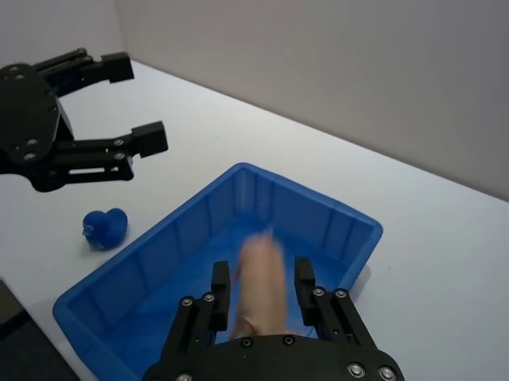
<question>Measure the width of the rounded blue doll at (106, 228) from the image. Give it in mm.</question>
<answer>48 mm</answer>
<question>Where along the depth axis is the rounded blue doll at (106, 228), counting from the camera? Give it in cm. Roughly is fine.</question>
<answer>35 cm</answer>
